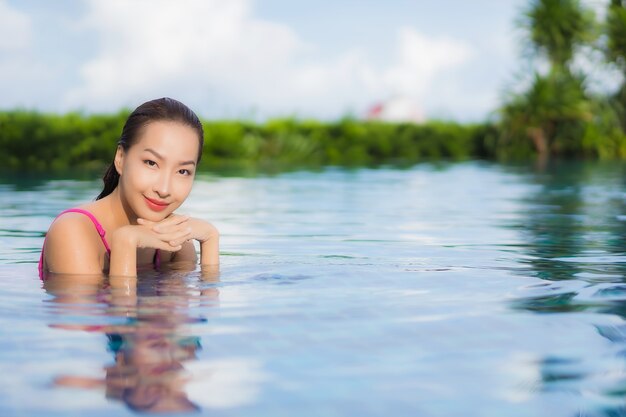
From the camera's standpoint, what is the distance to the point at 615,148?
25.8m

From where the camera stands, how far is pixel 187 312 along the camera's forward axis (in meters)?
3.08

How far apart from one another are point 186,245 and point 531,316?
1829 millimetres

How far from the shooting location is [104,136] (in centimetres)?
1922

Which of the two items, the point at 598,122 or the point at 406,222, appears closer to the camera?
the point at 406,222

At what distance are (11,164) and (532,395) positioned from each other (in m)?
18.0

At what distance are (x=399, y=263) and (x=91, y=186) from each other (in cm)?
819

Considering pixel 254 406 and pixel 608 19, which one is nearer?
pixel 254 406

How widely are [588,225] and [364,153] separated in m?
16.6

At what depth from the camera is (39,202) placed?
370 inches

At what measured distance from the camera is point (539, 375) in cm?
229

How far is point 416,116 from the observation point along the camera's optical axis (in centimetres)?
3944

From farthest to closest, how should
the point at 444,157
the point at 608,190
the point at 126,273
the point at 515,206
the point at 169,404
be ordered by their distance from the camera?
the point at 444,157, the point at 608,190, the point at 515,206, the point at 126,273, the point at 169,404

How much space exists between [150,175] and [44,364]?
1353 mm

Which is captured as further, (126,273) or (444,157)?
(444,157)

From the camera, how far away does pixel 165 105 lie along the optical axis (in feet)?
12.2

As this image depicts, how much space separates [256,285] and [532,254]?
1862 millimetres

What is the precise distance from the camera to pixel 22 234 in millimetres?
6426

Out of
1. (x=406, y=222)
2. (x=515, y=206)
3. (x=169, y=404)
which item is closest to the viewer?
(x=169, y=404)

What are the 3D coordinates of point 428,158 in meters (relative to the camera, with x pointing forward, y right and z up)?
(25.11, 2.91, 1.26)

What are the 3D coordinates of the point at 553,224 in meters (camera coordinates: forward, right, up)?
(7.11, 1.72, -0.11)

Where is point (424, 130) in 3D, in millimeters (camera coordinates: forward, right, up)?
(24734, 2772, 1939)

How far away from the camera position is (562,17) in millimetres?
27906
